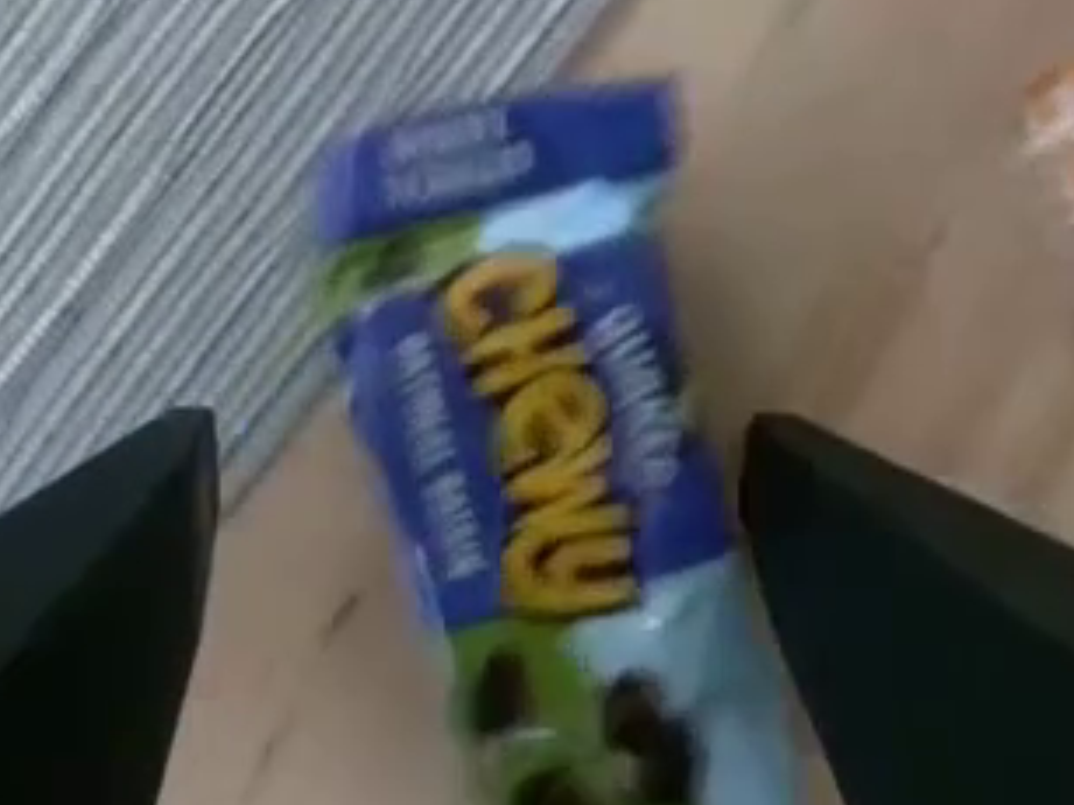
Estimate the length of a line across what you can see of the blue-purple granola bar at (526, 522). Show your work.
Actual span ~ 2.7 cm
Edges: (407, 546), (722, 483)
Apparent span = sqrt((722 - 407)**2 + (546 - 483)**2) = 321 px
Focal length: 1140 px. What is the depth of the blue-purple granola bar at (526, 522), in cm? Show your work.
Depth = focal length * actual span / apparent span = 1140 * 2.7 / 321 = 9.6 cm
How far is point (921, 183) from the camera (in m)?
0.116
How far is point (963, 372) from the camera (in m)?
0.115
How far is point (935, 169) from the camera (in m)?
0.116
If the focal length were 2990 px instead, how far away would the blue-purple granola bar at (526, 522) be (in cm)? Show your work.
Depth = focal length * actual span / apparent span = 2990 * 2.7 / 321 = 25.1 cm
